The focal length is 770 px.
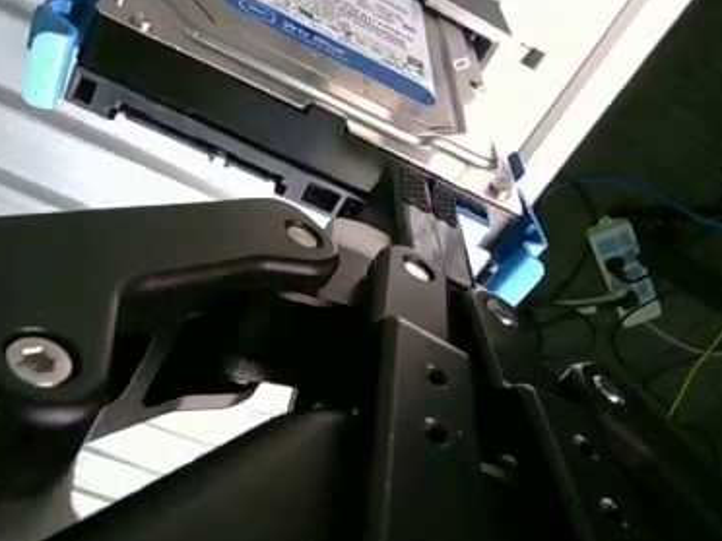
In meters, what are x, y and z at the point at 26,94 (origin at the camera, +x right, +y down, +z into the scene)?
(-0.064, -0.034, 0.146)

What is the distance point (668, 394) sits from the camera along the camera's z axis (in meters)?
1.527

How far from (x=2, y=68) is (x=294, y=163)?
0.207 m

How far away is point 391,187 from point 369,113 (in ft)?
0.061

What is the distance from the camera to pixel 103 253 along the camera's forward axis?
0.089 m

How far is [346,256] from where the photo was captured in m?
0.130

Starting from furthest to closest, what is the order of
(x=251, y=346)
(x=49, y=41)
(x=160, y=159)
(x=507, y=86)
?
(x=160, y=159)
(x=507, y=86)
(x=49, y=41)
(x=251, y=346)

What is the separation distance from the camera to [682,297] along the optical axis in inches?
54.49

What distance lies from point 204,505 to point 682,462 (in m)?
0.071

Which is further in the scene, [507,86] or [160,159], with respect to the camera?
[160,159]

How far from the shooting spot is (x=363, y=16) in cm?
21.7

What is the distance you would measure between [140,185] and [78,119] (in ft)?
0.127

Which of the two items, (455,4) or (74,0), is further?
(455,4)

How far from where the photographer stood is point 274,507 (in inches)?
2.93

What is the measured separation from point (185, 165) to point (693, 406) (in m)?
1.445

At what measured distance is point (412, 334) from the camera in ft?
0.329

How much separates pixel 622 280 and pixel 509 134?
1.097m

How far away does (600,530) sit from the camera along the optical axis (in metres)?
0.081

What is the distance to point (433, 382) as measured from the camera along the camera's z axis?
0.096 meters

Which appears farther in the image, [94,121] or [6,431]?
[94,121]

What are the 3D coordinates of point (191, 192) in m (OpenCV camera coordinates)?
(-0.077, -0.035, 0.349)

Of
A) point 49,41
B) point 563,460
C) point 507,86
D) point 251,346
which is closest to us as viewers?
point 563,460

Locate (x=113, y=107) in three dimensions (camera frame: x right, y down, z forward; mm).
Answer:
(-52, -34, 160)
